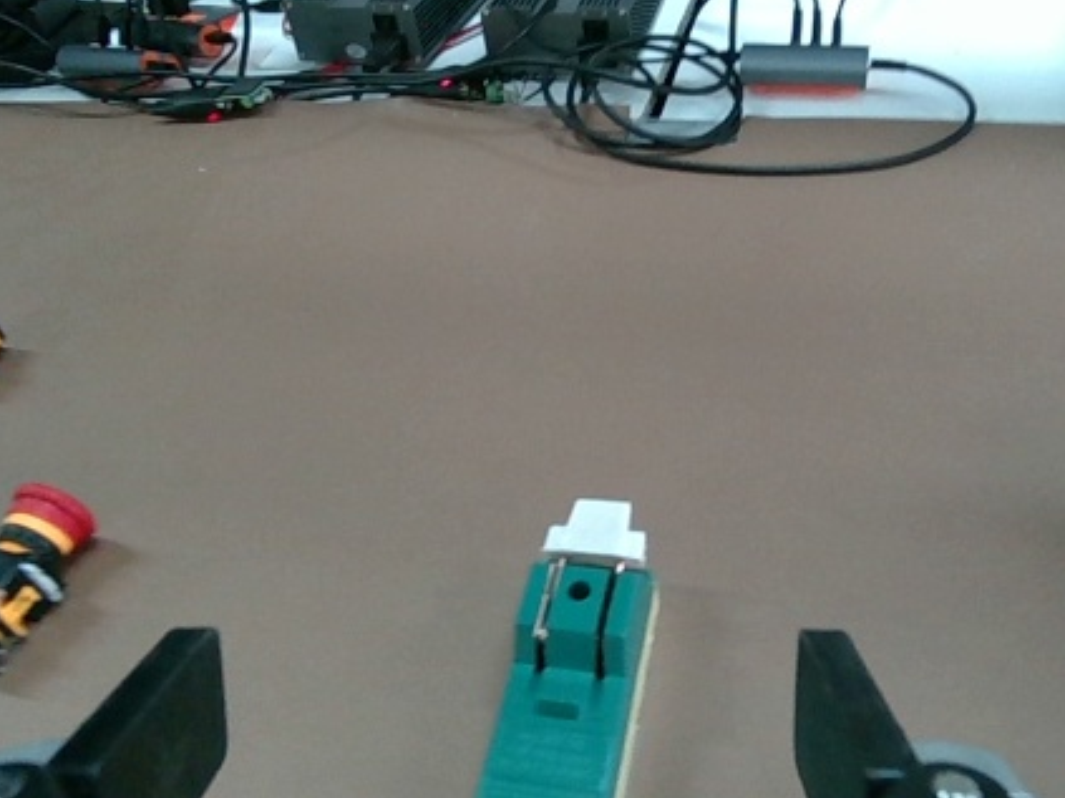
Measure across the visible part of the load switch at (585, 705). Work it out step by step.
Physical span: about 4.7 cm
Edges: (504, 689), (637, 716)
Span in the image = sqrt((637 - 504)^2 + (716 - 689)^2) = 136 px
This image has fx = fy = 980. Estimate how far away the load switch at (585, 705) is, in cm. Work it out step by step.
Depth = focal length * physical span / span in the image = 980 * 4.7 / 136 = 33.9 cm
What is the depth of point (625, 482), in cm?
45.4
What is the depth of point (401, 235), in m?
0.628
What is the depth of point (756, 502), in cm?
43.8
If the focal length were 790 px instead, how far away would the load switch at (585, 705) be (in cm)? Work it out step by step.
Depth = focal length * physical span / span in the image = 790 * 4.7 / 136 = 27.3 cm
